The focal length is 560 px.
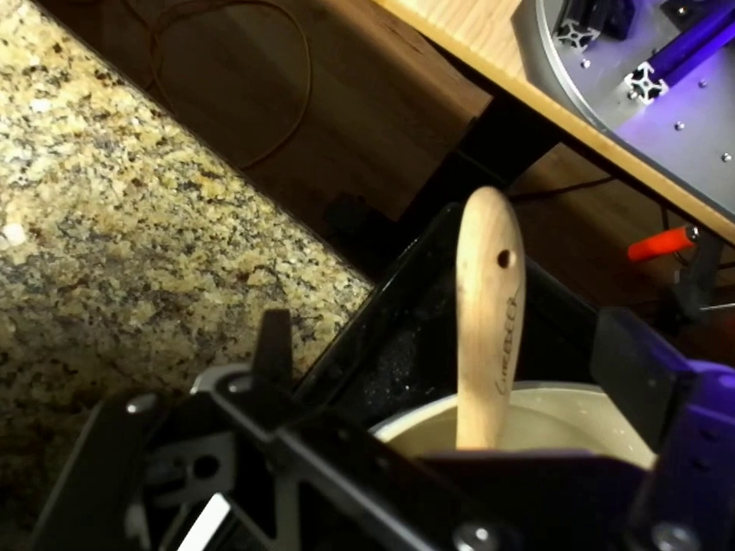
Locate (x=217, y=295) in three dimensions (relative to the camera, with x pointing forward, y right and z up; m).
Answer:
(0.382, -0.103, -0.014)

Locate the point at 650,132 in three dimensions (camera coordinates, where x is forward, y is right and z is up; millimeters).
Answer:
(403, 197, 100)

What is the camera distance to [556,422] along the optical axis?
312mm

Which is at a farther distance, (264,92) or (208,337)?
(264,92)

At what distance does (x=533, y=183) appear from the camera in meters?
1.370

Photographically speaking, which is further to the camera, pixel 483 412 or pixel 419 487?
pixel 483 412

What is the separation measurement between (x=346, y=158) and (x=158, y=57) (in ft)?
1.613

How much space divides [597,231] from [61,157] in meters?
1.251

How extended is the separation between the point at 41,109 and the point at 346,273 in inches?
9.53

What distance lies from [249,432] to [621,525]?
0.200 ft

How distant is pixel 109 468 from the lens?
8.9cm

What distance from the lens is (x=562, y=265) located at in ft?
4.414

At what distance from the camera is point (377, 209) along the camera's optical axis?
129.7 centimetres

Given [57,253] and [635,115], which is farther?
[635,115]

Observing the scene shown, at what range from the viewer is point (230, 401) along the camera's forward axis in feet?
0.355

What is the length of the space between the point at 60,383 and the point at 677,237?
0.523 metres

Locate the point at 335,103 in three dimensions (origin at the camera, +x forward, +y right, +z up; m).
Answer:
(1.326, -0.076, 0.407)

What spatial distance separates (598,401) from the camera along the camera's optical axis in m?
0.245

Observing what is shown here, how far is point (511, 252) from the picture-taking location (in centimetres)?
18.5

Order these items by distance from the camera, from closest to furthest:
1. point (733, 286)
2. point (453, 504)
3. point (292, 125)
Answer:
point (453, 504) → point (733, 286) → point (292, 125)

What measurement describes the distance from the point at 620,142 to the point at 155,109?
0.330 meters

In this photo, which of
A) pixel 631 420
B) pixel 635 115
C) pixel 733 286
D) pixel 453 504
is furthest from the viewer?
pixel 733 286

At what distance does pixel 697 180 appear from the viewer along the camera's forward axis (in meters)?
0.403
